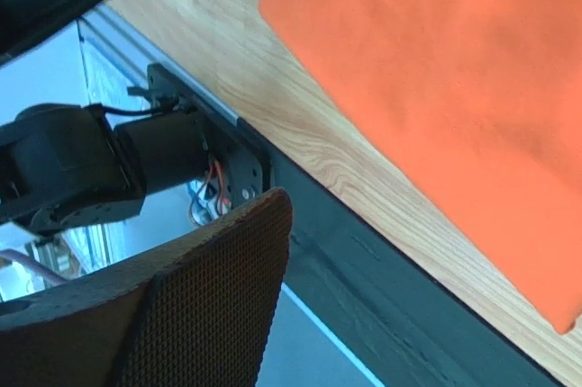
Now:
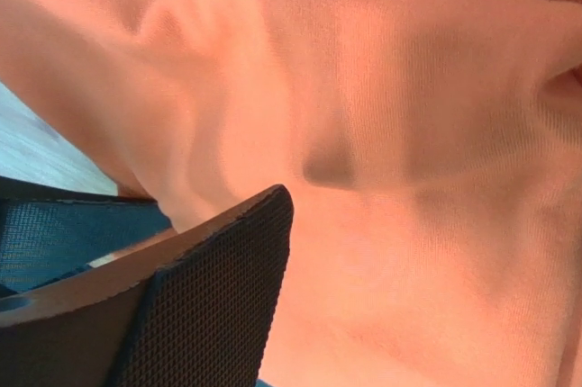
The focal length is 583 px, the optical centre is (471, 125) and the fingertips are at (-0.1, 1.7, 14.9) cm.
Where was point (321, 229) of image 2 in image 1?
[523, 36]
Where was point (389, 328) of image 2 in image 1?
[539, 131]
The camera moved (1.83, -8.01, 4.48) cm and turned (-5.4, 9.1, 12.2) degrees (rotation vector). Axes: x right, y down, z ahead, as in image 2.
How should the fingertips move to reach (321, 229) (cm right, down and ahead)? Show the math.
In image 1: (523, 36)
Lens distortion: small
Corrected for the turn = (523, 36) rotated by (5.4, -9.1, -12.2) degrees = (405, -20)
Disparity in y = -20 - 229 = -249 px
Pixels from centre = -20 - 125 = -145 px
Depth = (focal length * move down - pixels from centre * move ahead) / disparity = (583 * (-8.01) - (-145) * 4.48) / (-249) = (-4669.83 - (-649.6)) / (-249) = -4020.23 / (-249) = 16.1 cm
Right of the camera = (x - centre x) * depth / focal length = (321 - 471) * 16.1 / 583 = -4.1 cm
Down from the camera = (y - centre y) * depth / focal length = (229 - 125) * 16.1 / 583 = 2.9 cm
From the fingertips = (right, down, depth) - fingertips = (-4.1, 2.9, 16.1) - (-0.1, 1.7, 14.9) = (-4.0, 1.2, 1.2) cm
If I closed now, would that point be between the fingertips? maybe
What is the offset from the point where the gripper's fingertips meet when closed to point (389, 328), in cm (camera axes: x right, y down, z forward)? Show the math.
In image 1: (539, 131)
Lens distortion: small
Corrected for the turn = (539, 131) rotated by (5.4, -9.1, -12.2) degrees = (441, 72)
Disparity in y = 72 - 328 = -256 px
Pixels from centre = 72 - 125 = -53 px
Depth = (focal length * move down - pixels from centre * move ahead) / disparity = (583 * (-8.01) - (-53) * 4.48) / (-256) = (-4669.83 - (-237.44)) / (-256) = -4432.39 / (-256) = 17.3 cm
Right of the camera = (x - centre x) * depth / focal length = (389 - 471) * 17.3 / 583 = -2.4 cm
Down from the camera = (y - centre y) * depth / focal length = (328 - 125) * 17.3 / 583 = 6.0 cm
From the fingertips = (right, down, depth) - fingertips = (-2.4, 6.0, 17.3) - (-0.1, 1.7, 14.9) = (-2.3, 4.3, 2.4) cm
If I closed now, would that point be between the fingertips? no
